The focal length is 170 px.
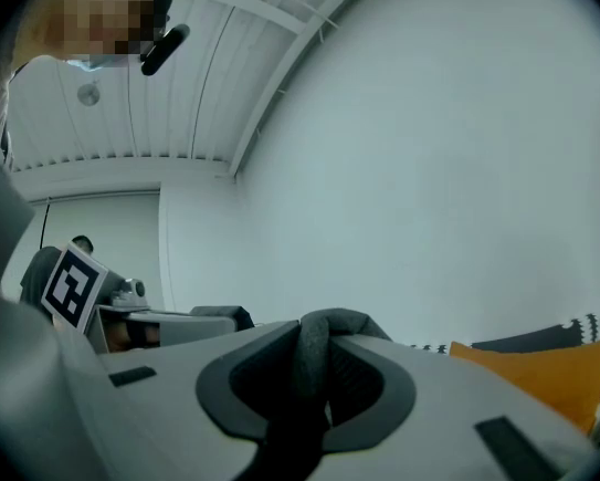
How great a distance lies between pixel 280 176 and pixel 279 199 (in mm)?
205

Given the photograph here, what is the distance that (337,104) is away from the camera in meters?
0.860

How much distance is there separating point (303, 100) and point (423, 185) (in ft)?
3.806

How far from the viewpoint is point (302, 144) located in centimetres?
114.7

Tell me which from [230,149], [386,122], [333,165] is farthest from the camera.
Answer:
[230,149]

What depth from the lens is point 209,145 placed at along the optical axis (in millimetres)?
1816

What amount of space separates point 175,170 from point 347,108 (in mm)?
2087

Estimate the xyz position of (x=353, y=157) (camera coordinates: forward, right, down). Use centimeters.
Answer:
(82.0, 28.2, -44.9)

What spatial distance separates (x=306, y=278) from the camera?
3.864 feet

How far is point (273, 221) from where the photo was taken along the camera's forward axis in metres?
1.510

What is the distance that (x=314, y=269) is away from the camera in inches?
43.67

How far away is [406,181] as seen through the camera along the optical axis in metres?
0.612

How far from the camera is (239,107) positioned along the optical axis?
4.793ft

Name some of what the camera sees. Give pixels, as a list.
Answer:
- darker padded strap (311, 376)

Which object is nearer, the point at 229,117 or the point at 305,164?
the point at 305,164

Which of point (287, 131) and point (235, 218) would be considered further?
point (235, 218)

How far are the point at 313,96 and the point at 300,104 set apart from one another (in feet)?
0.516

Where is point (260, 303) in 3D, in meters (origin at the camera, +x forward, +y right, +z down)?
(1.864, -0.469, 0.736)
